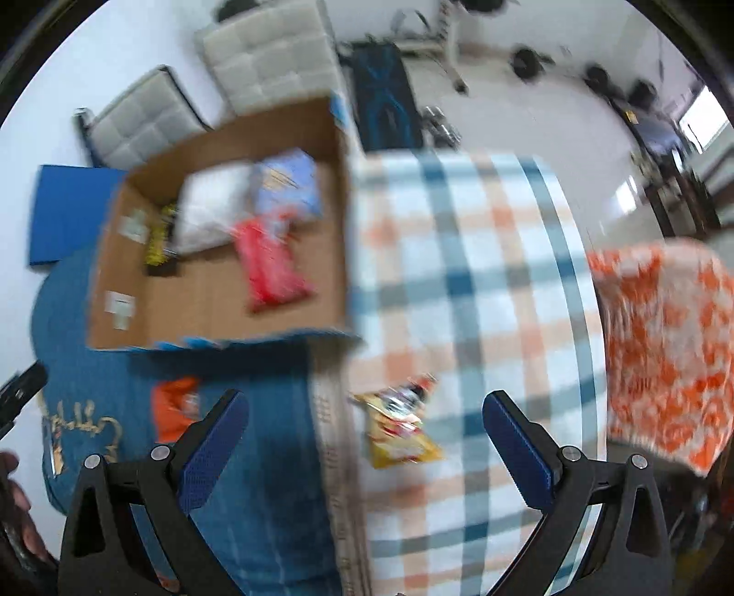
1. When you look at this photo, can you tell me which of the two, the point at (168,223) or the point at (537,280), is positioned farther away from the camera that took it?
The point at (168,223) lies farther out.
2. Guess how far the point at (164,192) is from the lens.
Its depth is about 13 inches.
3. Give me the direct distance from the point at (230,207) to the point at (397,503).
I get 15 inches.
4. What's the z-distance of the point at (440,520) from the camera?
It's 9 inches away.
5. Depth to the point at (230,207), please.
Depth: 11 inches.
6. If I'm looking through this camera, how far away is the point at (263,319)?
The depth is 12 inches.
